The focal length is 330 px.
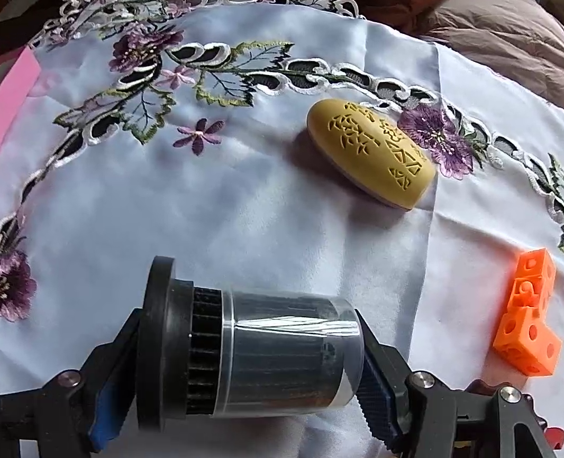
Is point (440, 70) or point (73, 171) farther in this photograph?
point (440, 70)

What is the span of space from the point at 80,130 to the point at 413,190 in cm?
19.5

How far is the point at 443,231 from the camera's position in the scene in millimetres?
159

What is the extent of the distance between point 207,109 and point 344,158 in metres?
0.087

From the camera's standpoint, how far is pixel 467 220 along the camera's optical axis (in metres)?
0.164

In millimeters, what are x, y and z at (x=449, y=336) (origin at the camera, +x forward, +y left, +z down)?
(135, -81, 50)

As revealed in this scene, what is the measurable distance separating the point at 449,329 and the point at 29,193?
0.238 m

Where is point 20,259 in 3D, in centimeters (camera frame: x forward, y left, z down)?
(12.5, 13.2, 1.6)

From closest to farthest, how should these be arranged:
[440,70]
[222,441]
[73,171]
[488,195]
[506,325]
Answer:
[222,441] → [506,325] → [73,171] → [488,195] → [440,70]

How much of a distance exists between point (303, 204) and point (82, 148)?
13.1 cm

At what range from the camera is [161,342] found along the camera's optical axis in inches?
2.86

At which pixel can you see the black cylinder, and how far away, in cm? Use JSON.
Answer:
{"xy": [246, 354], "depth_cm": 8.2}

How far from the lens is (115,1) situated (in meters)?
0.243

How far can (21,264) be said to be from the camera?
125 mm

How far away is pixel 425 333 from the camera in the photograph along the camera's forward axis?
134 mm

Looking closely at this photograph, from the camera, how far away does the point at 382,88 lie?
0.207m

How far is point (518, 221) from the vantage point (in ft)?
0.554

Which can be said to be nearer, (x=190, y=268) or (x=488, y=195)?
(x=190, y=268)
